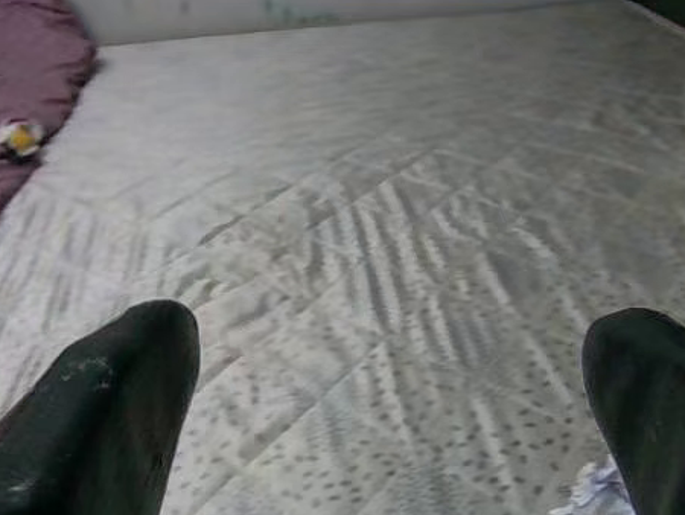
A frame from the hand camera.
Say which is nearer to the lens: the spot at (163, 200) or the spot at (595, 316).
Answer:
Looks like the spot at (595, 316).
Is the gap between the camera and the spot at (12, 348) smaller than 120 centimeters? (Y/N)
Answer:
Y
Is it the spot at (328, 136) or the spot at (149, 438) that's farther from the camera?
Answer:
Farther: the spot at (328, 136)
The spot at (681, 343) vs the spot at (267, 275), which is nearer the lens?
Answer:
I'd say the spot at (681, 343).
What's the straight distance from the spot at (149, 438) over to the spot at (163, 200), in centimeters?
Answer:
It comes to 79.4 centimeters.
How much distance lies between the spot at (12, 348) and the spot at (267, 275), point to point, in centimeters?
Answer:
The distance is about 26.6 centimeters.
